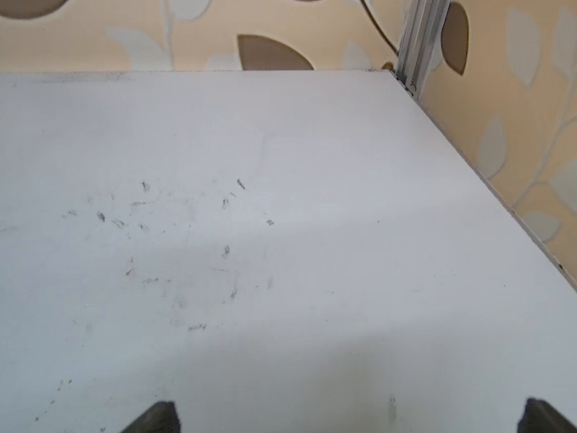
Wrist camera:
Comparing the surface at (484,222) and the surface at (157,73), the more distant object is the surface at (157,73).
Given the surface at (354,362) and the surface at (480,153), the farther one from the lens is the surface at (480,153).
The image puts the surface at (271,295) at a depth of 23 cm.
The depth at the surface at (274,425) is 18 cm.
